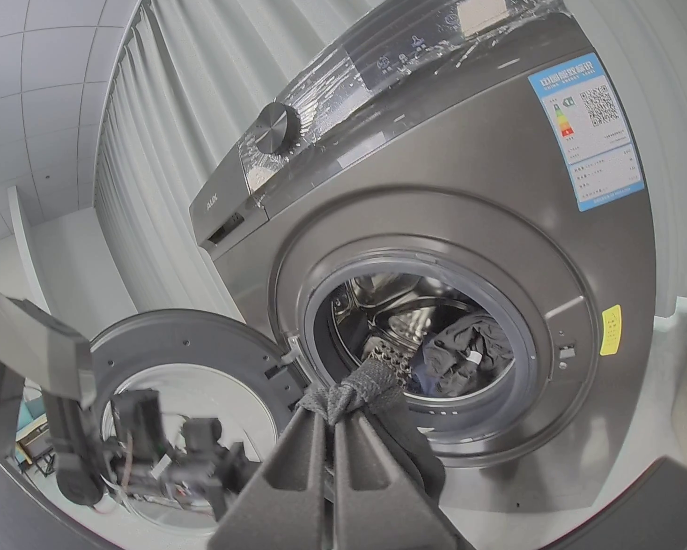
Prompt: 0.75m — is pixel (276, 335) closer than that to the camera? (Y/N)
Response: Y

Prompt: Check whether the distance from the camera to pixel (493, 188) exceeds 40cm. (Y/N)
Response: N

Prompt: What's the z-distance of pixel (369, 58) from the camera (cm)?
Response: Somewhere near 17cm.

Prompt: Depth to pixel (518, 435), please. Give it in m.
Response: 0.26m from the camera.

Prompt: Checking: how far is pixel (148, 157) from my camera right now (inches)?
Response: Estimated at 51in.

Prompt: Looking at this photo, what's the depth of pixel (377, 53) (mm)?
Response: The depth is 163mm.

